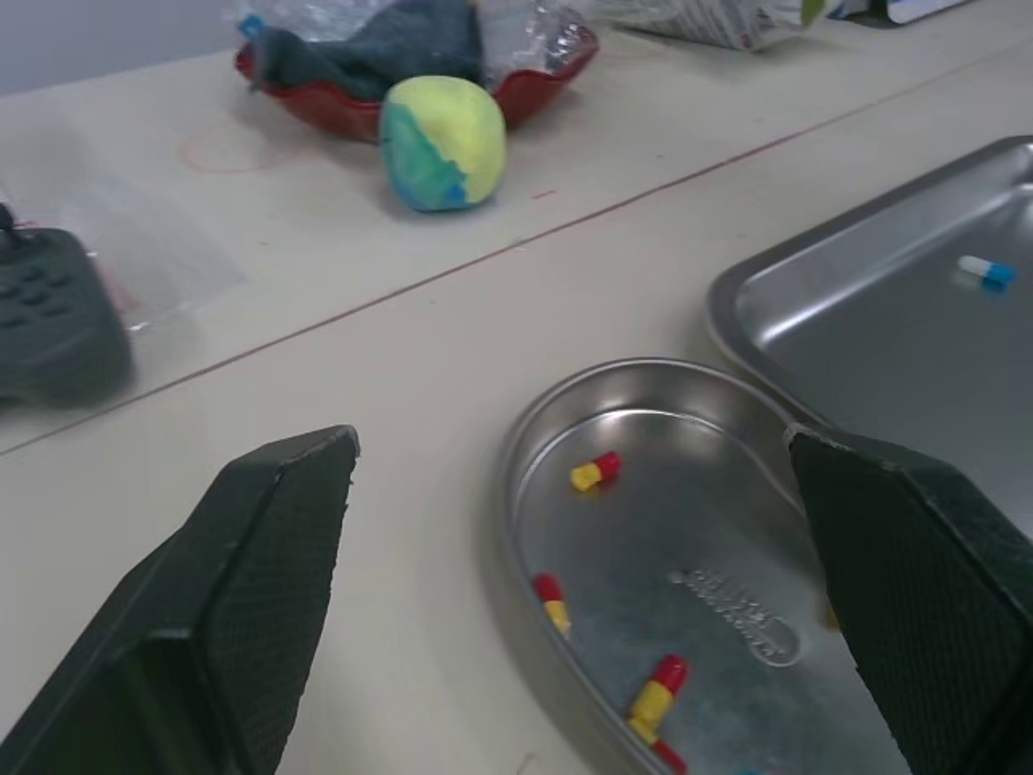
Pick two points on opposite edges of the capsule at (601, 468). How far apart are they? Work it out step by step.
Real span ≈ 1.9 cm
Opposite edges: (572, 483), (620, 460)
Span in pixels = √((620 - 572)² + (483 - 460)²) = 53 px
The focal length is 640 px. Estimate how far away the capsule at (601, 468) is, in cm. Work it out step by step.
Distance from the camera = focal length × real span / span in pixels = 640 × 1.9 / 53 = 22.9 cm
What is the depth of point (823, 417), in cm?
21.4
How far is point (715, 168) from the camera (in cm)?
38.0
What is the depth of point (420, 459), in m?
0.222
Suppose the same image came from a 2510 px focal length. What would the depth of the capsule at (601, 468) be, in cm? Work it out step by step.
Distance from the camera = focal length × real span / span in pixels = 2510 × 1.9 / 53 = 90.0 cm
